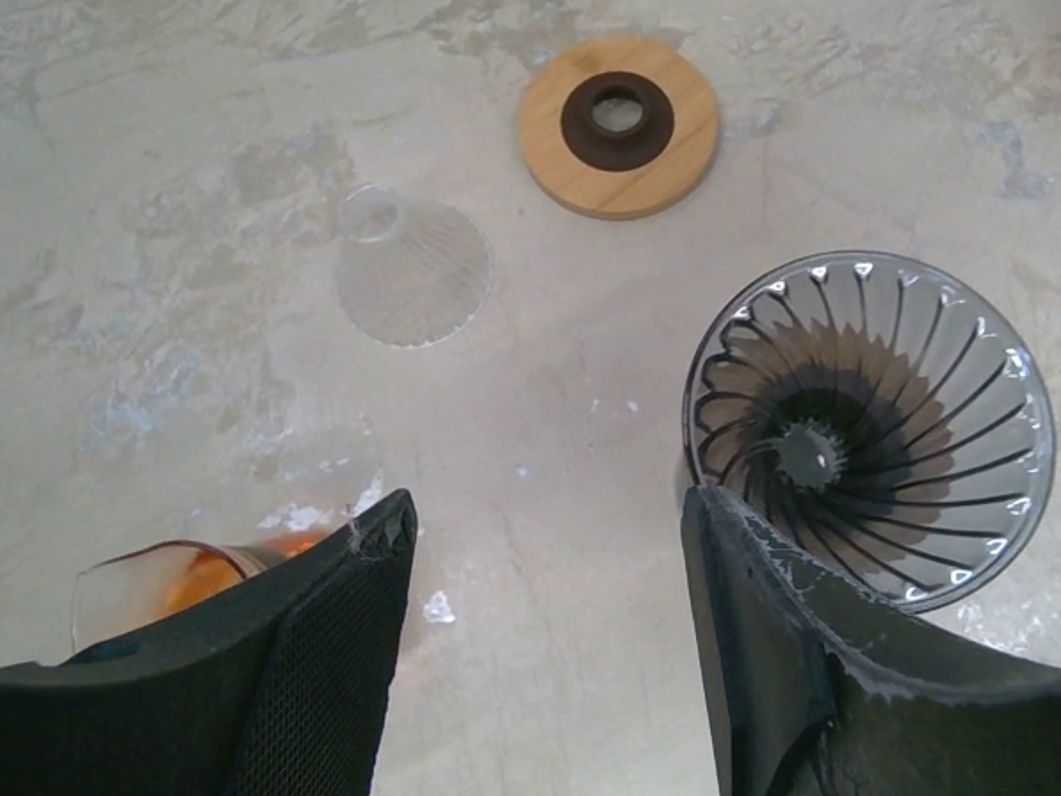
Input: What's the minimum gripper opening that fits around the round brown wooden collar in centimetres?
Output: 12.0
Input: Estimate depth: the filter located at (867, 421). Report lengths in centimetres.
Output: 28.0
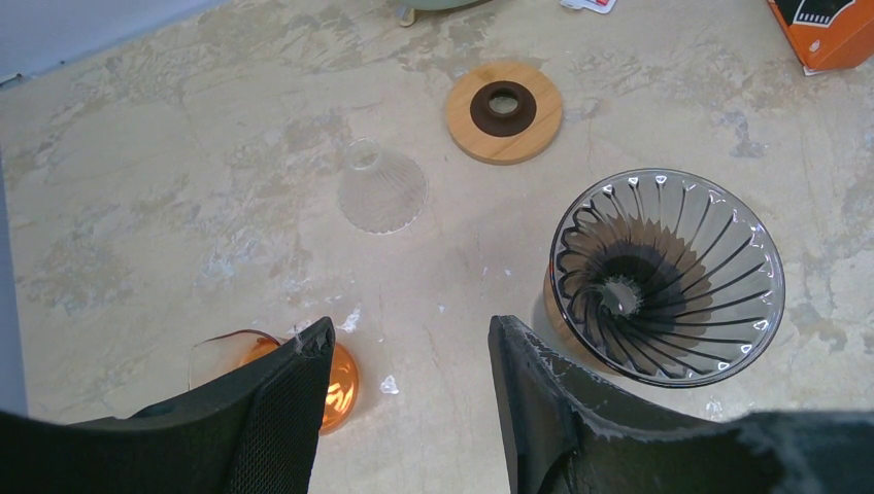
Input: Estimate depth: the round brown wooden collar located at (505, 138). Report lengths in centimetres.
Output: 45.2
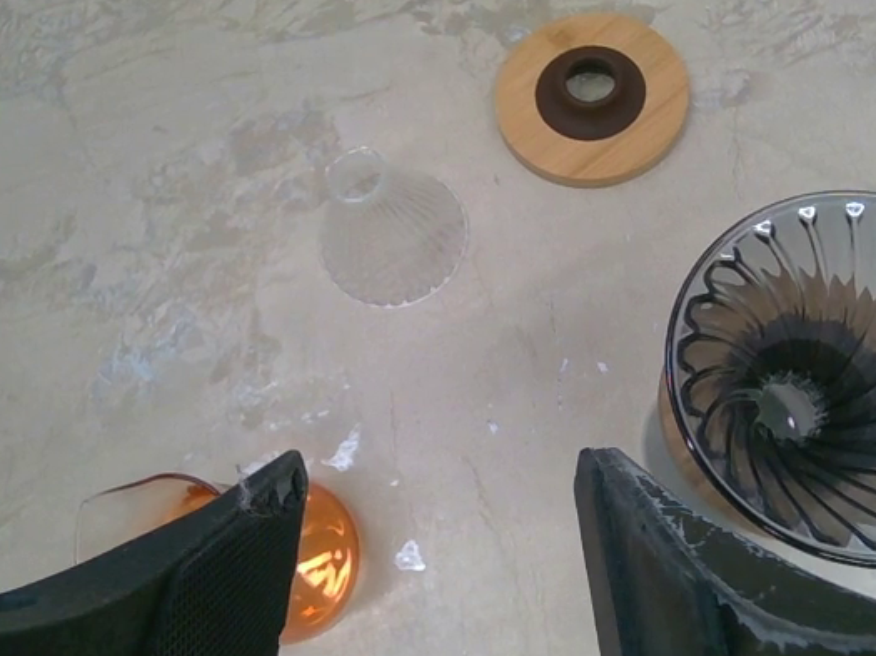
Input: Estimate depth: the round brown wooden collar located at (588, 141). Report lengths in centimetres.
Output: 43.9
